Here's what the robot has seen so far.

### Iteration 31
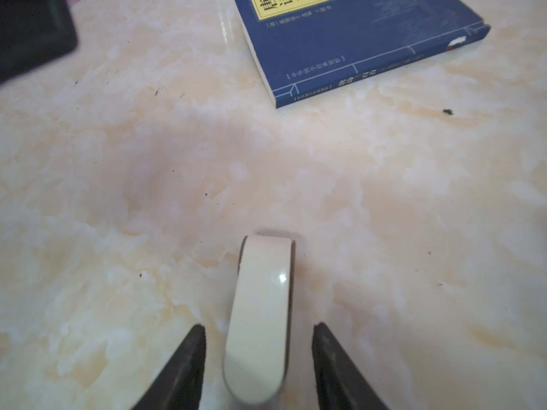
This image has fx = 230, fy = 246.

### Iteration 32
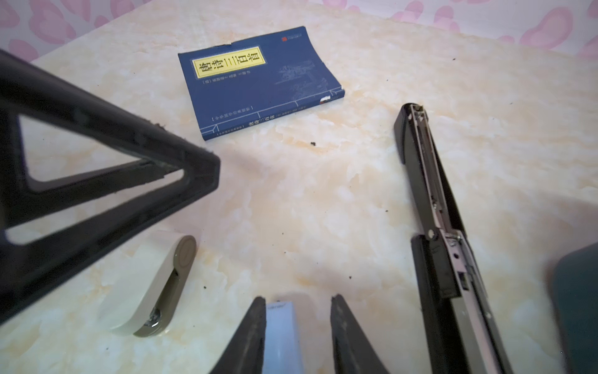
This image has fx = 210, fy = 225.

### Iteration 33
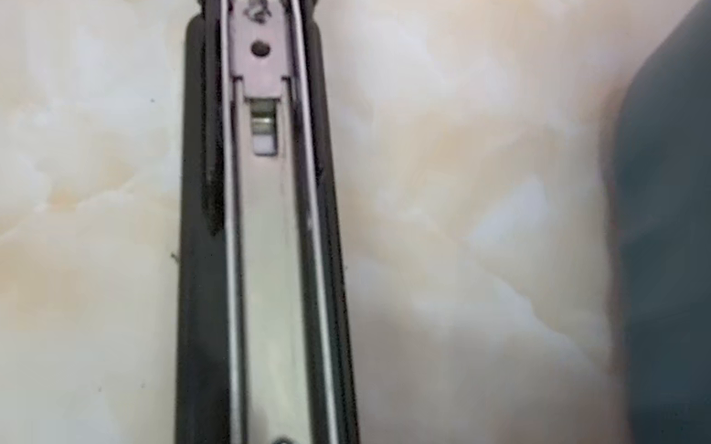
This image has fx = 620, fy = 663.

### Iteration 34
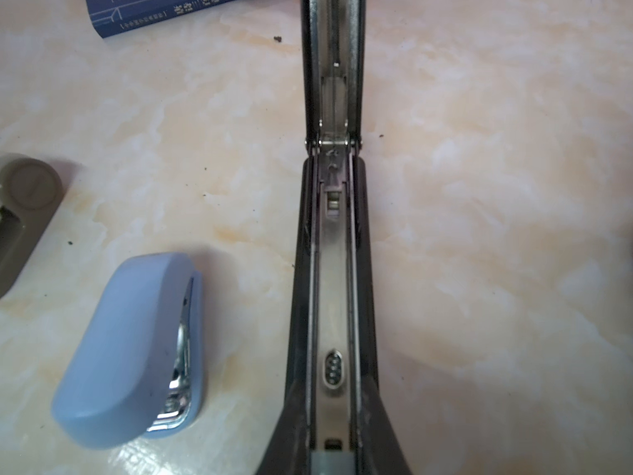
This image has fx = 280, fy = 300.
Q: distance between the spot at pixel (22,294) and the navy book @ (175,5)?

19.2 cm

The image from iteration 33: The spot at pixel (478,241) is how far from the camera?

14.4 cm

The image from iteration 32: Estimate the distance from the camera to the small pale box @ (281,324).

12.7 cm

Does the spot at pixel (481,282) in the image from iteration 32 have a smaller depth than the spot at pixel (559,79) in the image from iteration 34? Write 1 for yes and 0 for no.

1

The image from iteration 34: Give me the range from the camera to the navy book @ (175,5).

20.0 cm

